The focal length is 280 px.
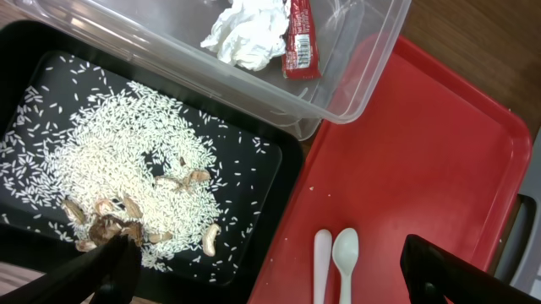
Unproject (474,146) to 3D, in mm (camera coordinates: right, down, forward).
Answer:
(279, -9, 371)

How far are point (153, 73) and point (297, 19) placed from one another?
0.490 ft

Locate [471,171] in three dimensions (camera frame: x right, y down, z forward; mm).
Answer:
(274, 25, 371)

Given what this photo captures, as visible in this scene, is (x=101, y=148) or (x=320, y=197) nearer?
(x=101, y=148)

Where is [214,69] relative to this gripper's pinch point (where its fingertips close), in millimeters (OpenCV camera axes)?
(-40, -94, 102)

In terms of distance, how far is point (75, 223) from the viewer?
253mm

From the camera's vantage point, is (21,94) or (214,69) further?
(21,94)

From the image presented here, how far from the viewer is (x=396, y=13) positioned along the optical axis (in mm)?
221

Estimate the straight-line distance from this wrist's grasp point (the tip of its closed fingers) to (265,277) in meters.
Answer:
0.233

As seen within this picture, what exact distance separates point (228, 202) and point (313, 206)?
97 millimetres

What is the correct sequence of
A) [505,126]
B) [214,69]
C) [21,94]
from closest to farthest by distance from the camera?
[214,69]
[21,94]
[505,126]

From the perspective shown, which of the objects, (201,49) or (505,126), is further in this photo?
(505,126)

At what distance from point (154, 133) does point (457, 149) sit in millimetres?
378

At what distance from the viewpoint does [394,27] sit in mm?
219

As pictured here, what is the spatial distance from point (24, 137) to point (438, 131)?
455 millimetres

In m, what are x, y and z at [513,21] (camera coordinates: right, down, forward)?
(0.346, -0.188, 0.387)

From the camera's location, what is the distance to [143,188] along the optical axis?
0.268 meters

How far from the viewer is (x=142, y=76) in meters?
0.259

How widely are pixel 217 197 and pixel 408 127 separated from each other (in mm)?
249

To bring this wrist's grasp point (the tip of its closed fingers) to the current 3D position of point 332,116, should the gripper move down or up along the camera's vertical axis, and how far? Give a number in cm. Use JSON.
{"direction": "up", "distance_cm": 6.2}

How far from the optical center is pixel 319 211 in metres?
0.317

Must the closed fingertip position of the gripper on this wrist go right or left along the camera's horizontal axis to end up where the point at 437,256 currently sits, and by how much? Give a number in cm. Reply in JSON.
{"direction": "right", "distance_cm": 4.7}

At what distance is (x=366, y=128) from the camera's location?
0.329 meters

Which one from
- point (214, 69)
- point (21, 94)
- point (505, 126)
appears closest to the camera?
point (214, 69)

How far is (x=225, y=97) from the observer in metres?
0.285

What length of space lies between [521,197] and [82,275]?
518 mm

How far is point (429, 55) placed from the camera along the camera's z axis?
1.089 ft
